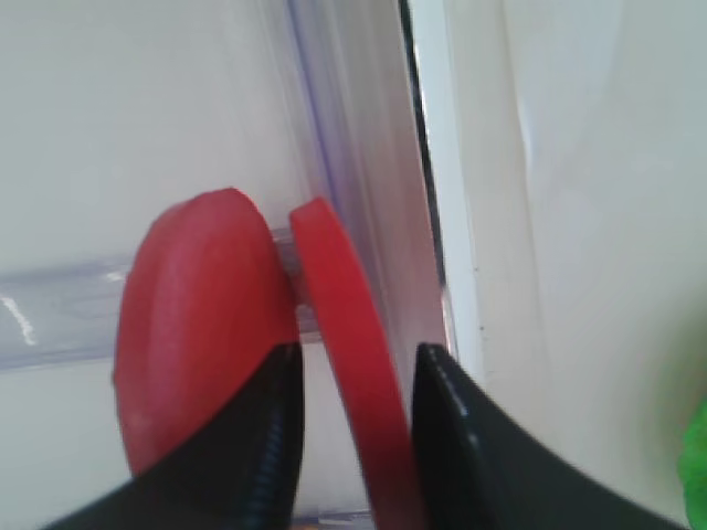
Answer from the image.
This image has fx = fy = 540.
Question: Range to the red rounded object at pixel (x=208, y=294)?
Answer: 10.1 cm

